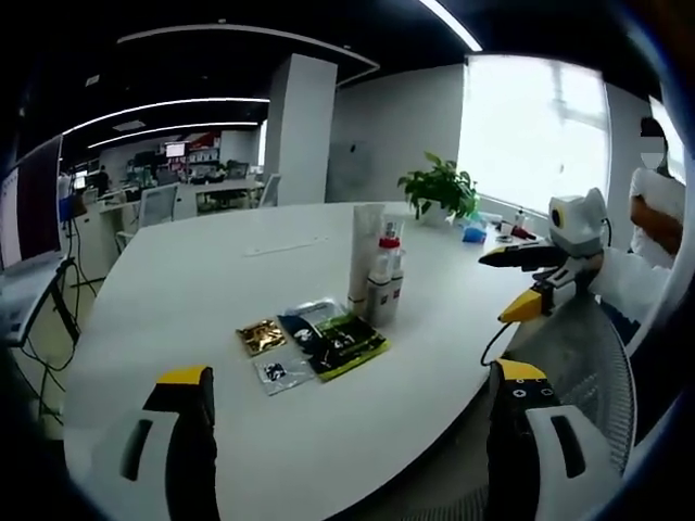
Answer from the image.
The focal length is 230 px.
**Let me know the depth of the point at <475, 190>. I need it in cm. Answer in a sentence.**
Seen from the camera, the point at <475, 190> lies at a depth of 109.0 centimeters.

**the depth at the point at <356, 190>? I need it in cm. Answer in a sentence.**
The estimated depth of the point at <356, 190> from the camera is 353.4 centimeters.

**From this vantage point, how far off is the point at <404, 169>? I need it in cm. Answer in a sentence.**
Measured from the camera, the point at <404, 169> is 282.3 centimeters away.

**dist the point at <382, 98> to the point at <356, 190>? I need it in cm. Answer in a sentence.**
A straight line from the point at <382, 98> to the point at <356, 190> would be 156.1 centimeters long.

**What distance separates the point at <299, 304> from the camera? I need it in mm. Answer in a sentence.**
Seen from the camera, the point at <299, 304> lies at a depth of 403 millimeters.

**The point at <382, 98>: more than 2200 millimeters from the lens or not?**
yes

